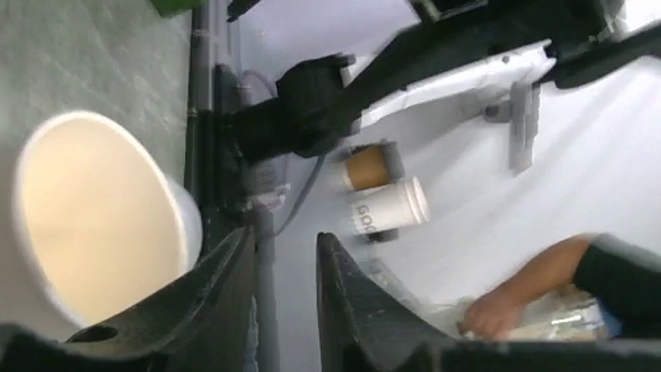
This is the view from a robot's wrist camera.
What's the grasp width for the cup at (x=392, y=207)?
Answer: About 7.5 cm
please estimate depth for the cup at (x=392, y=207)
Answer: About 91.0 cm
